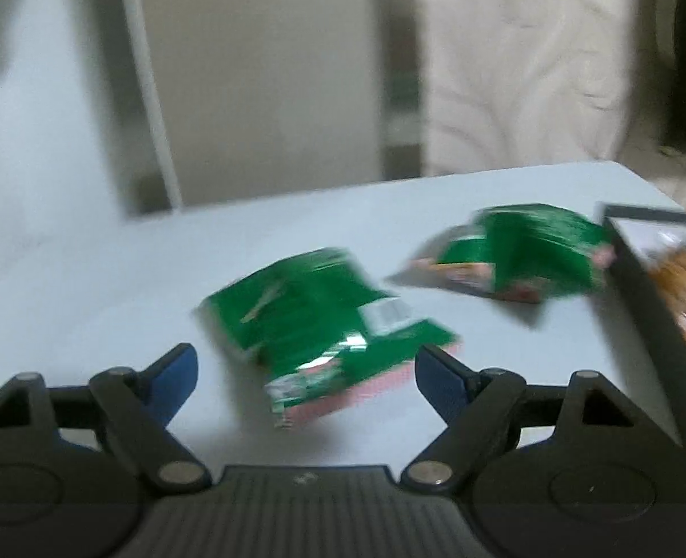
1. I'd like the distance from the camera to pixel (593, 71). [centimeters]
approximately 54.3 centimeters
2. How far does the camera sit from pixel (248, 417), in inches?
approximately 9.4 inches
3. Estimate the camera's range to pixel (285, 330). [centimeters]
approximately 22.0 centimeters
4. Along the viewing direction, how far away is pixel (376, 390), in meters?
approximately 0.221 meters
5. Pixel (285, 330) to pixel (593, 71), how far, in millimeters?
approximately 654 millimeters
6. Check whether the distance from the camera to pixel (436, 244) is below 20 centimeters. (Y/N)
N
